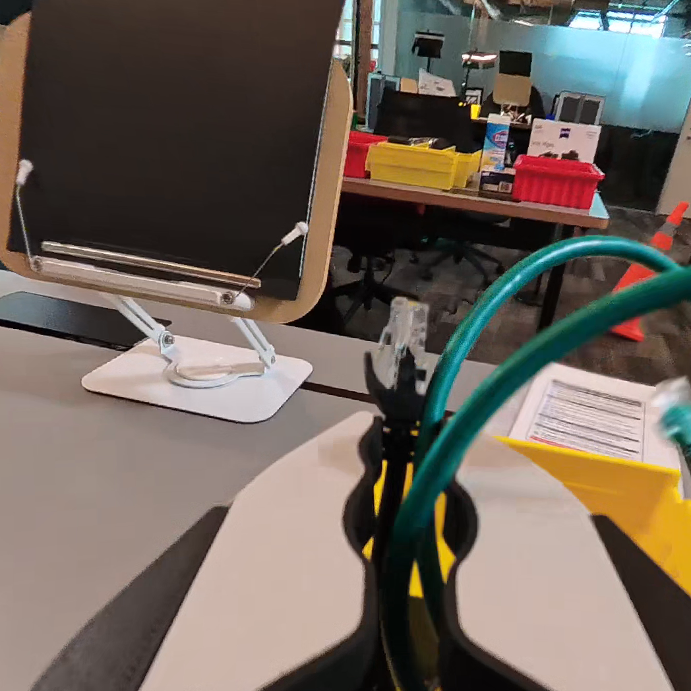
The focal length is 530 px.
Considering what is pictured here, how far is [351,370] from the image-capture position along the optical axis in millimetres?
704

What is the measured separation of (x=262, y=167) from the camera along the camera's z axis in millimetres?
519

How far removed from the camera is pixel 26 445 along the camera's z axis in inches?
20.78

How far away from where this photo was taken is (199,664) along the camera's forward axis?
6.4 centimetres

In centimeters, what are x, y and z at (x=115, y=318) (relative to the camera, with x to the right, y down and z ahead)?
(-31.5, -1.9, 82.1)

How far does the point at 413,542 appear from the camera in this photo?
0.103 meters

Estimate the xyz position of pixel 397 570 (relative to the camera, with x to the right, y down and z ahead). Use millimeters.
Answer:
(11, 48, 104)

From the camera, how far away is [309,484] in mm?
100

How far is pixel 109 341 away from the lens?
0.750m

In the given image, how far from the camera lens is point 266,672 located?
6.2cm

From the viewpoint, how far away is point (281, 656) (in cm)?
6.4
